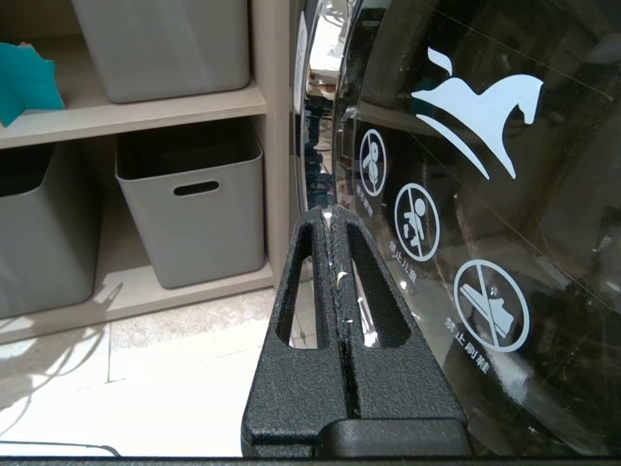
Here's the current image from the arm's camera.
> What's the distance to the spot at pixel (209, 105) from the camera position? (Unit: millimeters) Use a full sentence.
From where the picture was taken, the spot at pixel (209, 105) is about 649 millimeters away.
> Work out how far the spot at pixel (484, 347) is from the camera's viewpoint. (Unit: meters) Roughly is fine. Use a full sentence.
The spot at pixel (484, 347) has a depth from the camera of 0.24 meters.
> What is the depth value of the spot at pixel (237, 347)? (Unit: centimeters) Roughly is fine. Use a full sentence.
The range from the camera to the spot at pixel (237, 347) is 83 centimeters.
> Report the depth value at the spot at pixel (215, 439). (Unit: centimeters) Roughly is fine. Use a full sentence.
Seen from the camera, the spot at pixel (215, 439) lies at a depth of 70 centimeters.
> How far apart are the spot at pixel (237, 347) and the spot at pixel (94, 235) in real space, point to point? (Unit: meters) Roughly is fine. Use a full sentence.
Measured in 3D, the distance from the spot at pixel (237, 347) to the spot at pixel (94, 235) is 0.42 meters.
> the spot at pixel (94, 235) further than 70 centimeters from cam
Yes.
